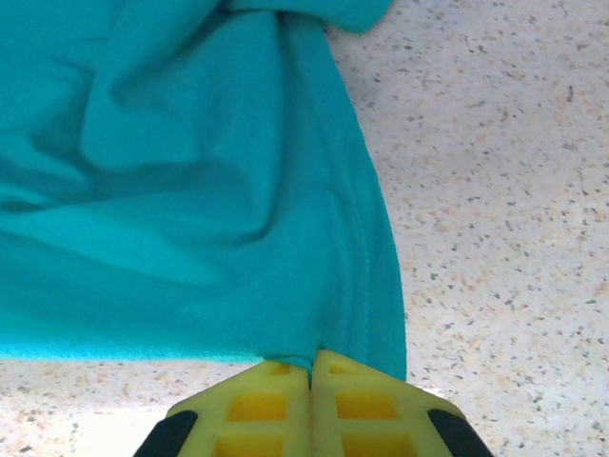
**distance camera the point at x=418, y=46**
About 18.1 centimeters.

**distance camera the point at x=443, y=234**
About 17.5 centimeters.

**distance camera the point at x=72, y=168**
About 17.3 centimeters.

**distance camera the point at x=194, y=99**
About 16.9 centimeters.

